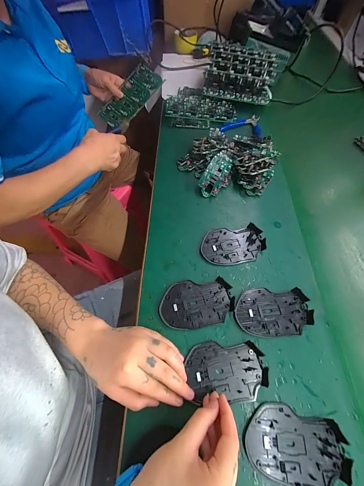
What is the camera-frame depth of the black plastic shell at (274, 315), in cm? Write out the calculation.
Edge pixels: (233, 313), (313, 312)
True span across the line of sight ~ 12.5 cm
Span in pixels = sqrt((313 - 233)**2 + (313 - 312)**2) = 80 px
Focal length ~ 200 px
Distance = focal length * true span / span in pixels = 200 * 12.5 / 80 = 31.2 cm
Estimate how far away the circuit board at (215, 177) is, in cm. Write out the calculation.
Edge pixels: (229, 156), (203, 197)
True span across the line of sight ~ 10.3 cm
Span in pixels = sqrt((229 - 203)**2 + (197 - 156)**2) = 49 px
Distance = focal length * true span / span in pixels = 200 * 10.3 / 49 = 42.0 cm
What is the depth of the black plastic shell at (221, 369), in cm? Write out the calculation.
Edge pixels: (186, 373), (268, 373)
True span across the line of sight ~ 11.3 cm
Span in pixels = 268 - 186 = 82 px
Distance = focal length * true span / span in pixels = 200 * 11.3 / 82 = 27.6 cm
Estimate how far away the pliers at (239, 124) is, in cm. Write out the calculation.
Edge pixels: (219, 128), (261, 134)
True span across the line of sight ~ 11.3 cm
Span in pixels = sqrt((261 - 219)**2 + (134 - 128)**2) = 42 px
Distance = focal length * true span / span in pixels = 200 * 11.3 / 42 = 53.8 cm
